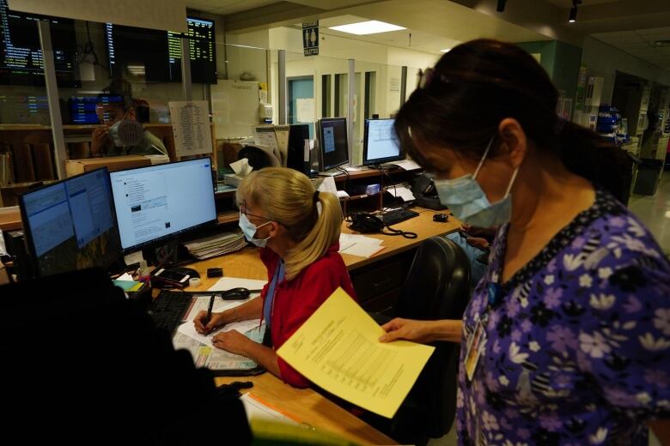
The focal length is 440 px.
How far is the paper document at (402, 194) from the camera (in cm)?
375.0
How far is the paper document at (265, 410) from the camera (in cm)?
112.5
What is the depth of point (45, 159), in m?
4.492
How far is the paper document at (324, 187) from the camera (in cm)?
296.7
